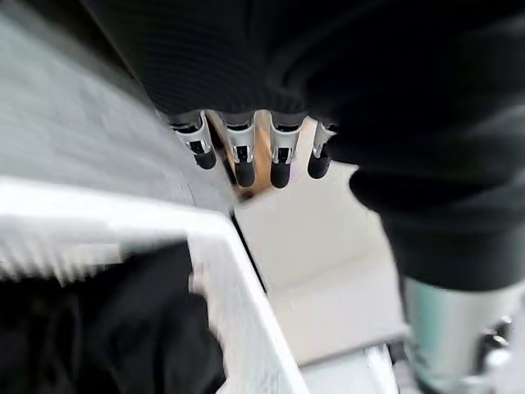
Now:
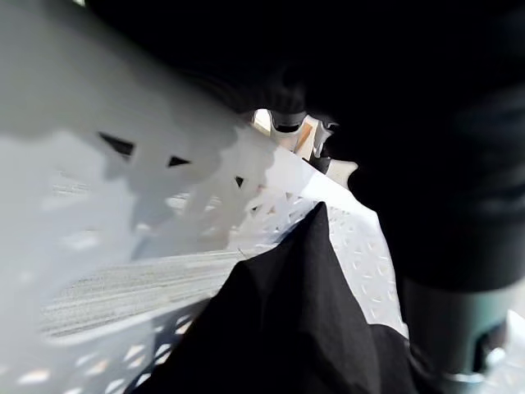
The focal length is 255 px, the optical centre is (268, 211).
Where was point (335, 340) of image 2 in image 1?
[156, 270]
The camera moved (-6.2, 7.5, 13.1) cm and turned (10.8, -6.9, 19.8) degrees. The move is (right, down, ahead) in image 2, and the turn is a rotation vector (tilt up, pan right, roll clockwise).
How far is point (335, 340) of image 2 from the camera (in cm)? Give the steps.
Match in image 1: (156, 270)
Lens distortion: small
Without the rotation = (156, 270) rotated by (-10.8, 6.9, -19.8) degrees = (219, 351)
Parallax in x = 219 - 335 = -116 px
Pixels from centre = 219 - 268 = -49 px
Depth = (focal length * move right - pixels from centre * move ahead) / parallax = (255 * (-6.2) - (-49) * 13.1) / (-116) = (-1581 - (-641.9)) / (-116) = -939.1 / (-116) = 8.1 cm
